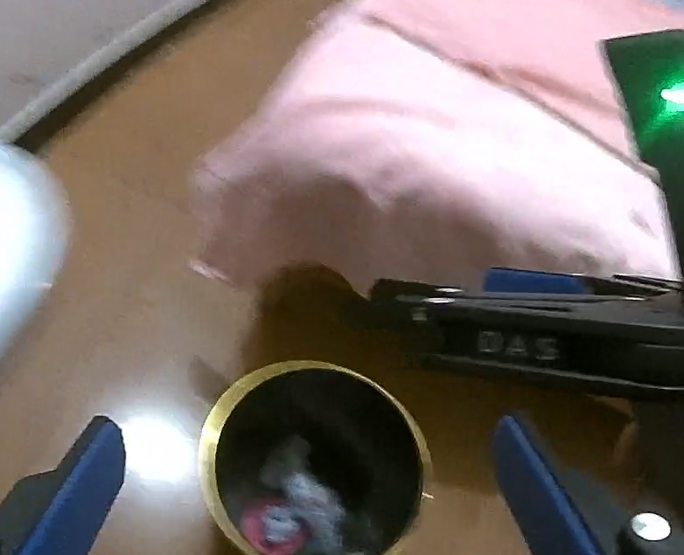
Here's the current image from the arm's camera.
The point at (225, 19) lies at roughly one thousand five hundred fifty-one millimetres from the camera.
The floor at (143, 271) lies at roughly nine hundred four millimetres from the camera.
The bed at (477, 87) lies at roughly seven hundred sixty-five millimetres from the camera.
The bin at (315, 481) lies at roughly seven hundred seven millimetres from the camera.
The point at (593, 329) lies at roughly one hundred twenty-three millimetres from the camera.
The point at (604, 505) lies at roughly eighty millimetres from the camera.
The distance between the lens and the point at (33, 273) is one hundred twenty-seven millimetres.
Along the camera's viewing axis, the point at (345, 184) is five hundred forty-eight millimetres out.
